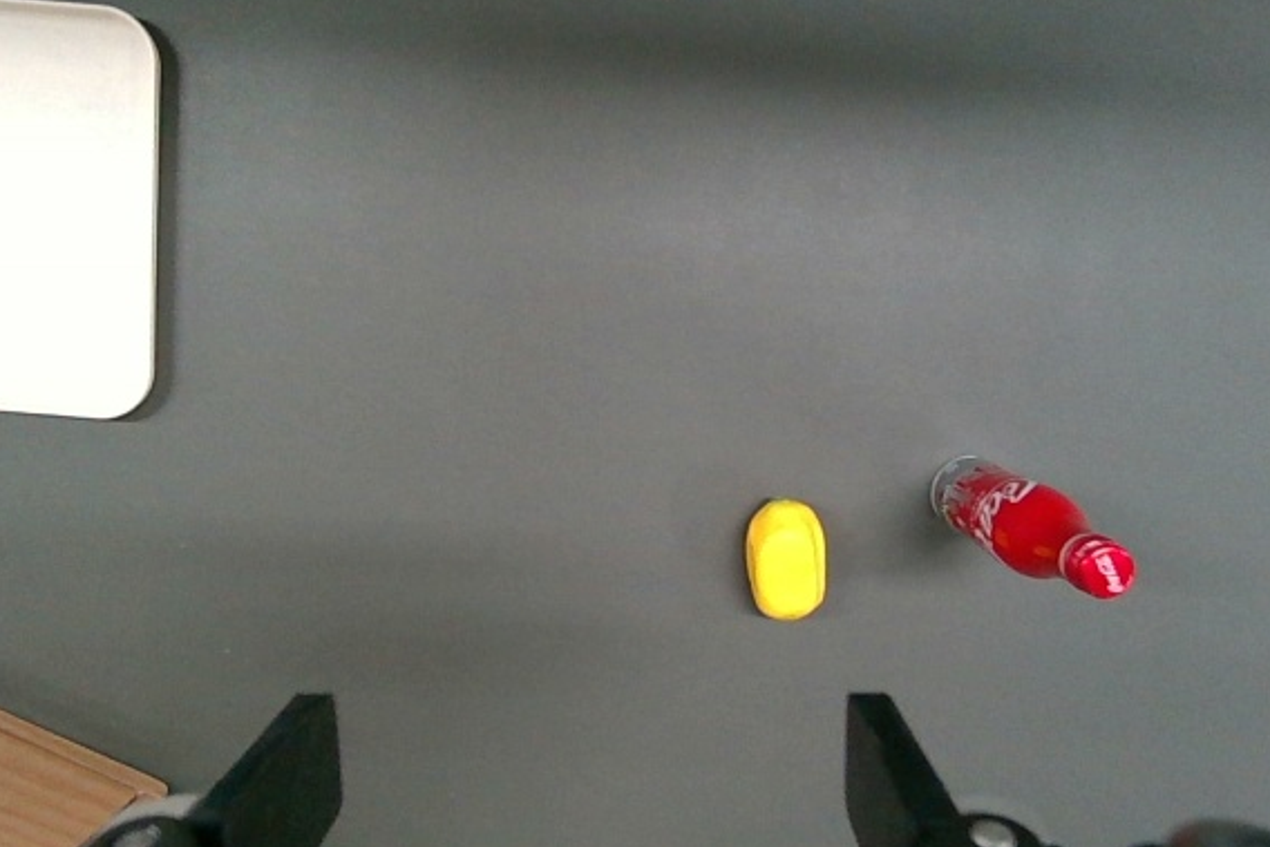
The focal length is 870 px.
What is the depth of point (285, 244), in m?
0.563
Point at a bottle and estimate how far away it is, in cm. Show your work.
Position in the image: (1020, 519)
Opposite edges: (1010, 567), (1056, 490)
Apparent size = √((1056 - 1010)² + (567 - 490)²) = 90 px
Real size ≈ 4.9 cm
Depth = focal length · real size / apparent size = 870 · 4.9 / 90 = 47.4 cm
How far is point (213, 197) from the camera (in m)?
0.560
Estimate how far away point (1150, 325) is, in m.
0.568
